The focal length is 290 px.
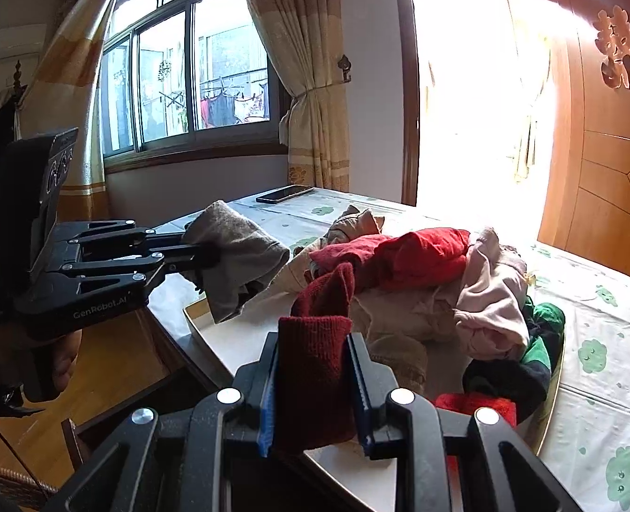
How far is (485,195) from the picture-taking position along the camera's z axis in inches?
97.17

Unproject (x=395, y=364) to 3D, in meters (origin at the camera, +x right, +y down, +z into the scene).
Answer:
(0.056, 0.075, 0.184)

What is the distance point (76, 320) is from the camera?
0.110 metres

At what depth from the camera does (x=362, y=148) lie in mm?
1197

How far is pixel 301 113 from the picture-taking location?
42.98 inches

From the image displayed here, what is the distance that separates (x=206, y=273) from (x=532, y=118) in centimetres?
310.5

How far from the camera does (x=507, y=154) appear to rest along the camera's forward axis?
2236 millimetres

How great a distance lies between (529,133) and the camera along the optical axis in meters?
2.022

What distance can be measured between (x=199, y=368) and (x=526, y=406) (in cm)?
26.5

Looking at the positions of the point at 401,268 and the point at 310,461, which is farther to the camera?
the point at 401,268

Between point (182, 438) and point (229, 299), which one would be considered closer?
point (182, 438)

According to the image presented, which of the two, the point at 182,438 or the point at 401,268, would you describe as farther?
the point at 401,268

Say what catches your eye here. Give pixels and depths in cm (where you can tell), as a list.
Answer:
- dark red garment [316, 366]: 9.9 cm
- shallow white tray [215, 338]: 25.8 cm
- bed [613, 366]

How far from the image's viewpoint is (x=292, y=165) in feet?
3.857

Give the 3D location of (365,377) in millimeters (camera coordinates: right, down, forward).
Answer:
(17, 39, 87)

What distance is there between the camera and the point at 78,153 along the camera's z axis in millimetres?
1244

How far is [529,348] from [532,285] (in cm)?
19.5

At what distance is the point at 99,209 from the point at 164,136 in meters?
0.689
